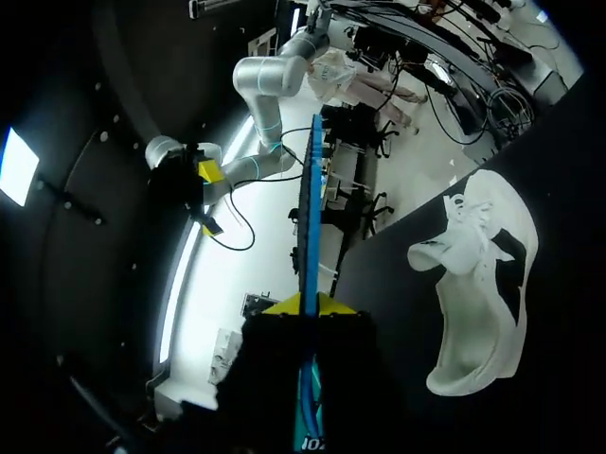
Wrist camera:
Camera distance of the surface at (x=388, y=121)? 8.6 feet.
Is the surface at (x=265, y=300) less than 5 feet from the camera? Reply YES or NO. NO.
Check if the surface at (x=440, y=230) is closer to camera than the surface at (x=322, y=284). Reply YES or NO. YES.
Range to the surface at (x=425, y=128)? 5.6 feet.
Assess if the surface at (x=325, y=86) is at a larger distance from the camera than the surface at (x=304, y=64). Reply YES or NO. YES.
